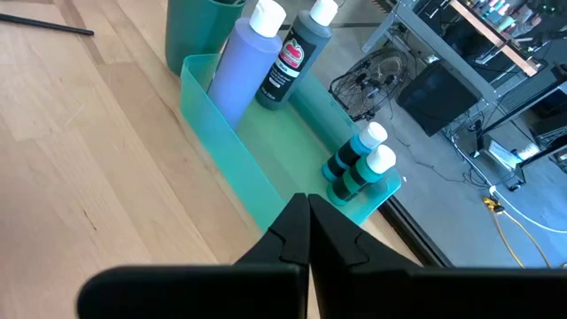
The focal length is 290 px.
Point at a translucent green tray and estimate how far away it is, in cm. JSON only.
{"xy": [270, 155], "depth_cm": 38.3}
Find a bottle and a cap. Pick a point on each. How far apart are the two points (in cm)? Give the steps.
Bottle: at (252, 49), depth: about 26.0 cm
Cap: at (268, 14), depth: about 25.4 cm
Offset in the image plane: about 3.2 cm
Depth offset = 26.0 - 25.4 = 0.6 cm
Straight-line distance = sqrt(offset in the image plane^2 + depth offset^2) = sqrt(3.2^2 + 0.6^2) = 3.3 cm
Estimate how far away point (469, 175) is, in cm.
250.8
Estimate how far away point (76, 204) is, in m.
0.244
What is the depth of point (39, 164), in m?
0.247
